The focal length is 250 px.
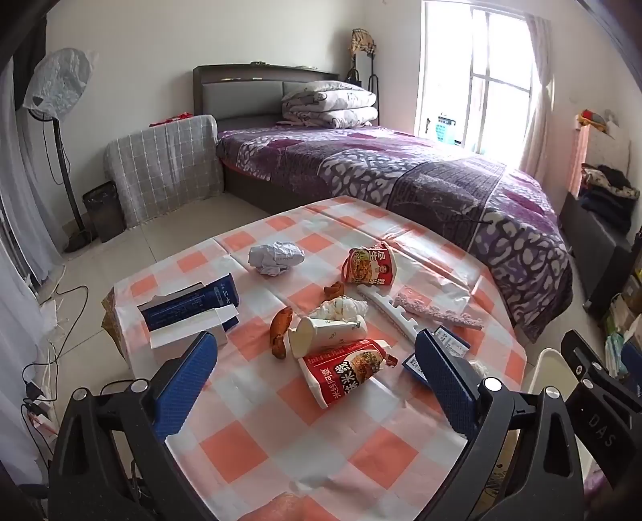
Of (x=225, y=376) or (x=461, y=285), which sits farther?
(x=461, y=285)

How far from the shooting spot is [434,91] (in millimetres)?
1985

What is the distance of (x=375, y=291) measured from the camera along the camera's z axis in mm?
381

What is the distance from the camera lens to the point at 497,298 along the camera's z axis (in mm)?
400

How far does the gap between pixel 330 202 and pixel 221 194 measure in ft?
3.340

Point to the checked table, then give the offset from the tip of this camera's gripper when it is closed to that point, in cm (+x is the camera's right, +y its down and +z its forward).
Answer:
(305, 449), offset (-1.1, 15.4, 7.1)

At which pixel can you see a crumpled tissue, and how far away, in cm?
[345, 309], 33.2 cm

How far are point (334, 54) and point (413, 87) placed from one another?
3.023 feet

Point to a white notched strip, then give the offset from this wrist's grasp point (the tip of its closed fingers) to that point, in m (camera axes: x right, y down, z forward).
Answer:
(388, 309), offset (0.106, 0.030, 0.217)

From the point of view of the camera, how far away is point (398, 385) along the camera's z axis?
0.861 ft

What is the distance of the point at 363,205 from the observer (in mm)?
666

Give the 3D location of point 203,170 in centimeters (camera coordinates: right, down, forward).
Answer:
(-66.6, -56.1, 128.2)

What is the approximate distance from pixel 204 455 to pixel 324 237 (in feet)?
1.468

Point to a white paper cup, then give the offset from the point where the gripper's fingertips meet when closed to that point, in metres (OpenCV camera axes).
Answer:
(327, 335), offset (0.012, 0.038, 0.119)

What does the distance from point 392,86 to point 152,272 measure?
9.614ft

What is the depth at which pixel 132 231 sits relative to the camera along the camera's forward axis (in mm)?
1083

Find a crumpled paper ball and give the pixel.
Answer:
(275, 259)

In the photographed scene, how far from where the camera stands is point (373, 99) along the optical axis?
5.796 feet

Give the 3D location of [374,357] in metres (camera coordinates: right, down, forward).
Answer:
(0.061, 0.097, 0.242)

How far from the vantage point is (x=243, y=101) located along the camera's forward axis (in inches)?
59.73

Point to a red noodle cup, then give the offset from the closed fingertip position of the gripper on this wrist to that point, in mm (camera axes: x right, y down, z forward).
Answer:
(345, 369), offset (30, 71, 104)

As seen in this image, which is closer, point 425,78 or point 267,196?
point 267,196

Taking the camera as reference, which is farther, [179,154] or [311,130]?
[311,130]
